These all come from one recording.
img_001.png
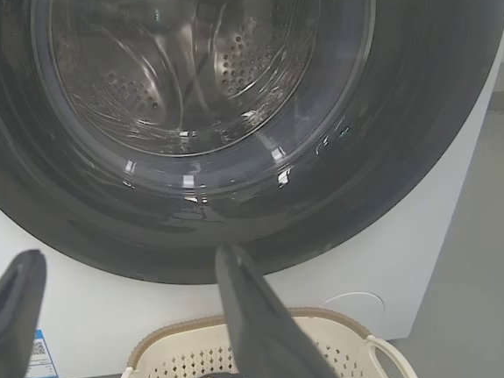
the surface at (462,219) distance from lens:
94.9 centimeters
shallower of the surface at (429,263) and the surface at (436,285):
The surface at (429,263)
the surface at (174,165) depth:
47.2 centimeters
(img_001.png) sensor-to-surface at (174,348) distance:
53.4 centimeters
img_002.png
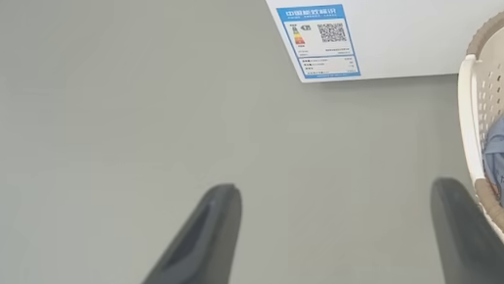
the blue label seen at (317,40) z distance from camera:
48.8 centimeters
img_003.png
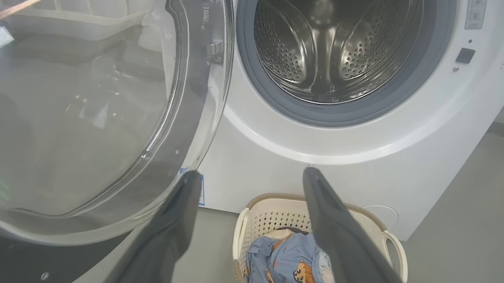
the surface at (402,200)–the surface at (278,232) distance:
26.8 centimeters
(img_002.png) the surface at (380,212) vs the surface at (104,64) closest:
The surface at (380,212)
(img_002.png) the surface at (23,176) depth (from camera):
66.2 centimeters
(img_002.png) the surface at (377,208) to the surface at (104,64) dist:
44.5 centimeters
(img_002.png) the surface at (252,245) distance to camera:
50.2 centimeters
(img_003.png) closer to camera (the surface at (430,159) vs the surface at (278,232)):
The surface at (430,159)
